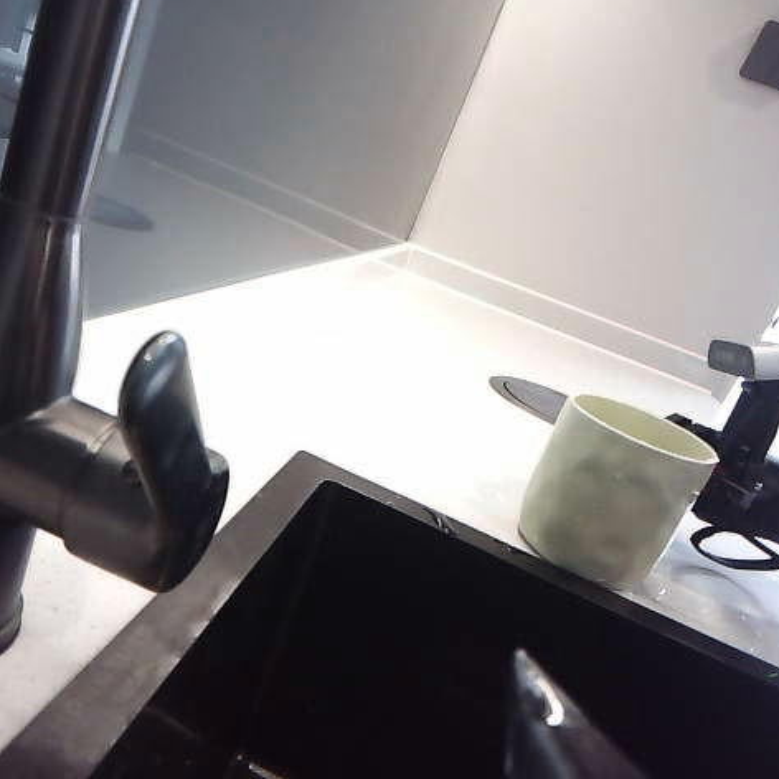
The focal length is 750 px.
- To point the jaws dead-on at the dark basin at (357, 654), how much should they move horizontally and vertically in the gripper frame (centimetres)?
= right: 4 and down: 29
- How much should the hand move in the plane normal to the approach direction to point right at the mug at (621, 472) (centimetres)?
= right: 19 and down: 17
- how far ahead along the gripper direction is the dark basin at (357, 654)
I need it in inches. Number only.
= 10
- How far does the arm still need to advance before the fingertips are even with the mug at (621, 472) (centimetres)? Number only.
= 28
